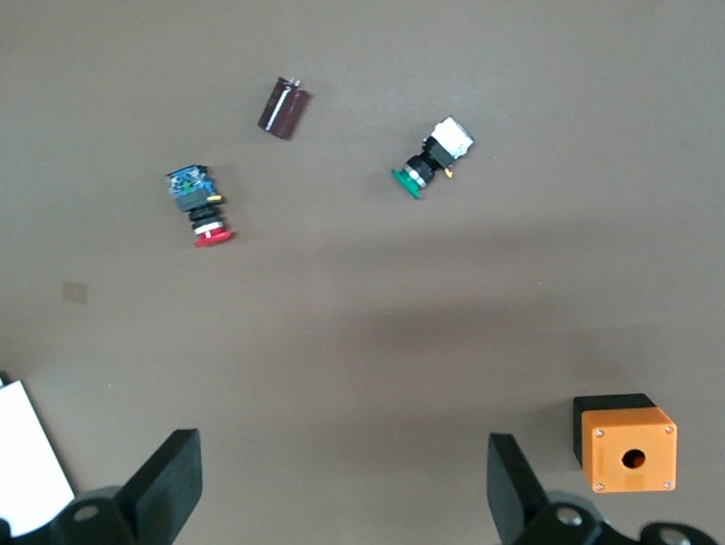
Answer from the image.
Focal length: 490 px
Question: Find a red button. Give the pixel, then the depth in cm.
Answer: (x=201, y=206), 49.5 cm

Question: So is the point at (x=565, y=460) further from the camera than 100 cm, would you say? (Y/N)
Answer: N

